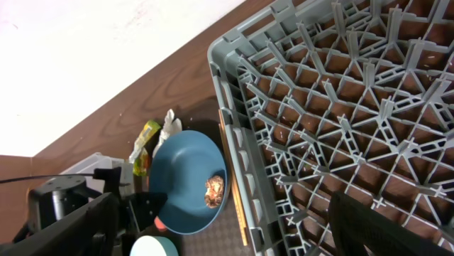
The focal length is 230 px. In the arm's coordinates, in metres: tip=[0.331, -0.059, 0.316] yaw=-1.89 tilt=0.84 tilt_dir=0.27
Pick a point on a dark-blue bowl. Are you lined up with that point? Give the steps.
Dark-blue bowl: at (188, 160)
Where the gripper would land, going straight down: (333, 191)
Offset right in the picture ≈ -0.295 m
Offset up in the picture ≈ 0.061 m
Picture right, in the arm's axes = (cos(yaw), sin(yaw)) = (cos(-1.89), sin(-1.89)) = (-0.314, -0.949)
Picture up, in the arm's axes = (-sin(yaw), cos(yaw)) = (0.949, -0.314)
Move = offset right × picture right + offset up × picture up = -0.295 × (-0.314, -0.949) + 0.061 × (0.949, -0.314) = (0.151, 0.261) m
Target = tip + move = (0.331, -0.059) + (0.151, 0.261) = (0.482, 0.202) m
Distance to move = √(0.151² + 0.261²) = 0.302 m
Lined up (within 0.02 m)? 0.302 ≥ 0.02, so no
